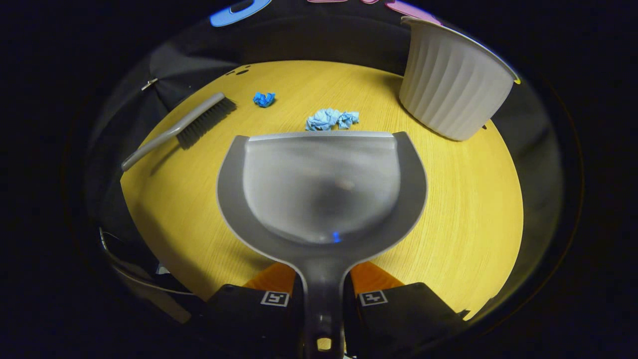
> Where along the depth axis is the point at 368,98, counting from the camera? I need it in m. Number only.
0.270
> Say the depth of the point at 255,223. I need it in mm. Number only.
142
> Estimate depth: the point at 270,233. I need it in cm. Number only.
14.2
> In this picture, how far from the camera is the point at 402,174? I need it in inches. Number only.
6.1
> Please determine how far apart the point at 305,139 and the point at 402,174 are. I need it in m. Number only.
0.116
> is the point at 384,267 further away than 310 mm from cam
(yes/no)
No
